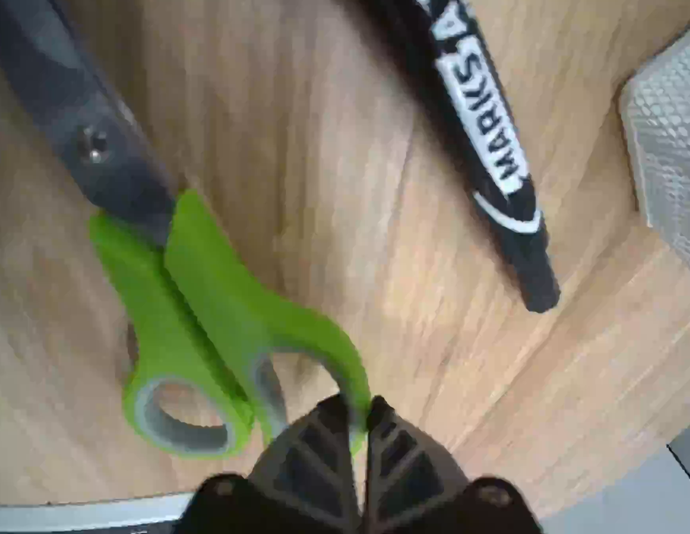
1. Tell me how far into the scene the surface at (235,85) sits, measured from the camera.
8.0 cm
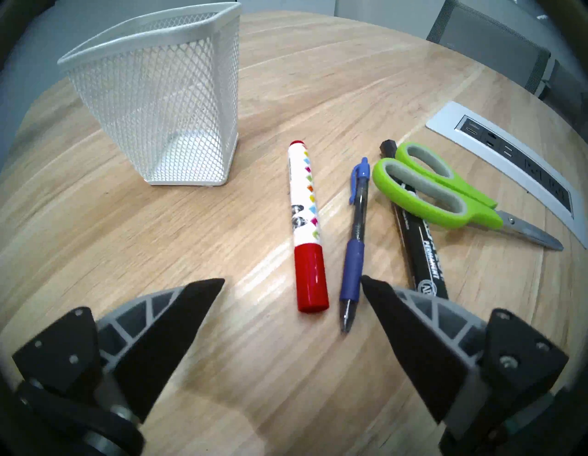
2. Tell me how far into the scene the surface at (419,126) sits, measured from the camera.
23.9 cm
